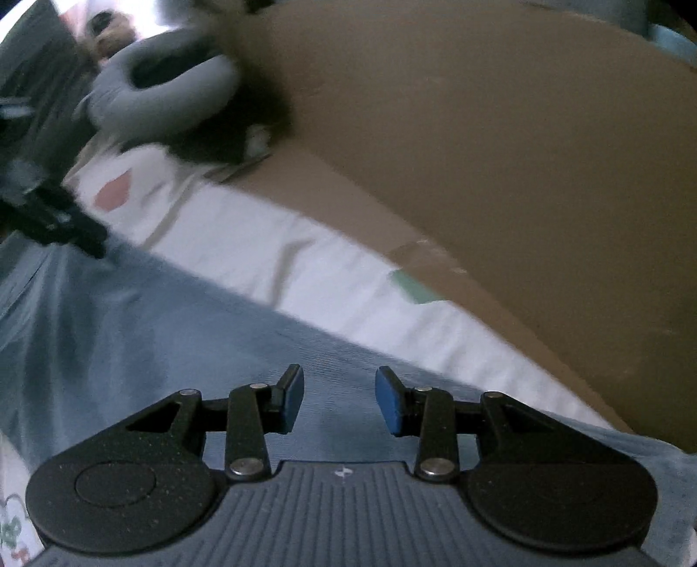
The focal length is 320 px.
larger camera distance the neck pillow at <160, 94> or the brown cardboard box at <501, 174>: neck pillow
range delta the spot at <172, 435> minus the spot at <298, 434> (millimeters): -108
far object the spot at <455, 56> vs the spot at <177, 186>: spot at <177, 186>
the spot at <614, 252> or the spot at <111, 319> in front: spot at <614, 252>
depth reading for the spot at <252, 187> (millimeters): 373
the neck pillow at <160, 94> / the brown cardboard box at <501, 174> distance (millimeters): 436
